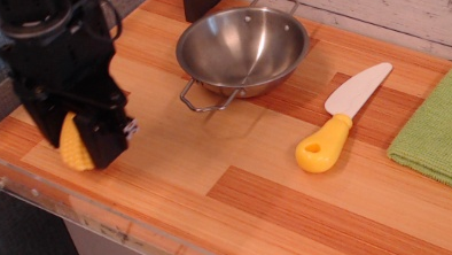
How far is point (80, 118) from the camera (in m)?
0.415
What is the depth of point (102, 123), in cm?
41.9
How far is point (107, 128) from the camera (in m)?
0.423
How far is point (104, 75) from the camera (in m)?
0.417
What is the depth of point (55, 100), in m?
0.438
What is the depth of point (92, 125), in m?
0.413
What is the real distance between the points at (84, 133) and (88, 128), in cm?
1.2
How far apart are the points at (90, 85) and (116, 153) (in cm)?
5.9
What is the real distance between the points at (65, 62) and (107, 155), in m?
0.065
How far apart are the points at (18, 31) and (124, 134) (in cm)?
8.2
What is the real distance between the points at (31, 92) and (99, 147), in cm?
5.7
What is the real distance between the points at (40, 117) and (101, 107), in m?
0.061
